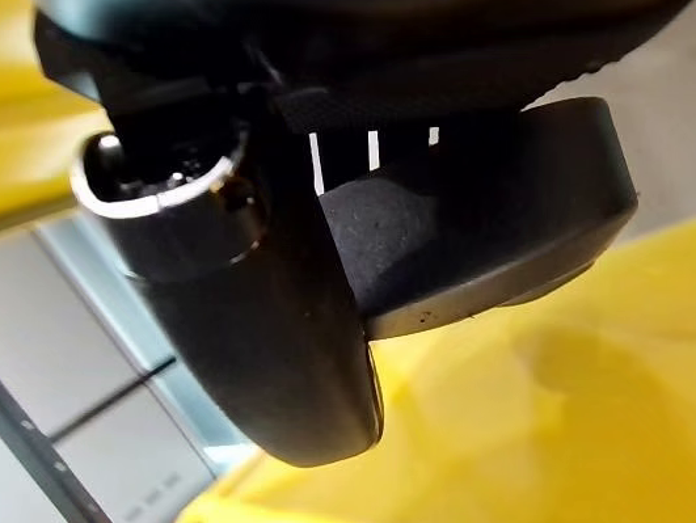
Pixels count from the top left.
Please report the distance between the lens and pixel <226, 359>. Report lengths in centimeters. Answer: 6.1 centimeters or so.
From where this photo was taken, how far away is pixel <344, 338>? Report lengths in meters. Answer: Roughly 0.066 meters.
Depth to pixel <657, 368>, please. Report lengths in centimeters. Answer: I'd say 15.0 centimeters.
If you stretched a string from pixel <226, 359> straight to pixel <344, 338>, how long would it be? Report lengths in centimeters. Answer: Just about 1.9 centimeters.
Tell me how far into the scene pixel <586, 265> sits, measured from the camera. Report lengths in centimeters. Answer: Somewhere near 7.6 centimeters.
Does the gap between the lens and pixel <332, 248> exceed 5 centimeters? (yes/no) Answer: yes
